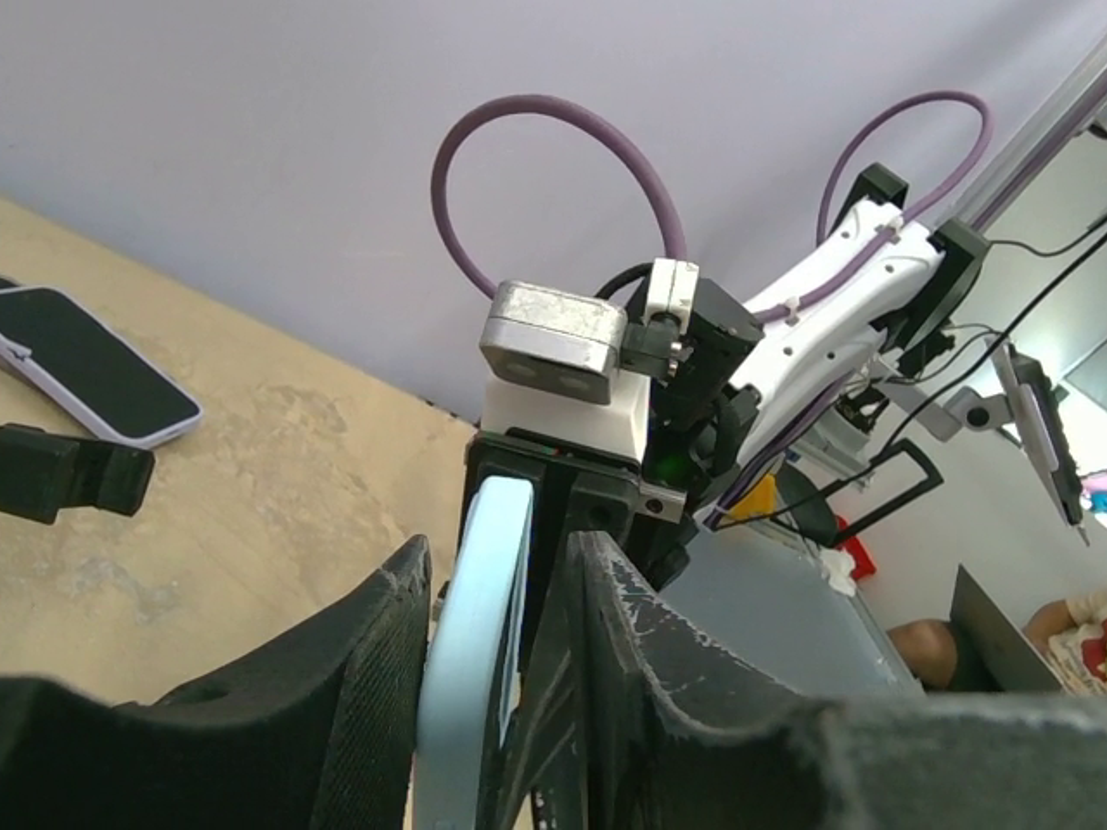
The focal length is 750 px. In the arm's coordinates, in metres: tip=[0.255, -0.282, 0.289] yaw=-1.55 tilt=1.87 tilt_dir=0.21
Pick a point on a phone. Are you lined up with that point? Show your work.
Phone: pixel (476, 640)
Where the gripper would land if lowered straight down: (506, 557)
Offset right in the image ≈ -0.003 m
Offset up in the image ≈ -0.024 m
Image right, in the arm's axes = (cos(yaw), sin(yaw)) = (cos(-1.55), sin(-1.55)) = (0.021, -1.000)
Image up, in the arm's axes = (-sin(yaw), cos(yaw)) = (1.000, 0.021)
Move = offset right · image right + offset up · image up = -0.003 · (0.021, -1.000) + (-0.024) · (1.000, 0.021) = (-0.024, 0.002) m
New position = tip + move = (0.255, -0.282) + (-0.024, 0.002) = (0.231, -0.280) m
Distance to move = √((-0.024)² + 0.002²) = 0.024 m
Lined up (within 0.02 m)? 0.024 ≥ 0.02, so no
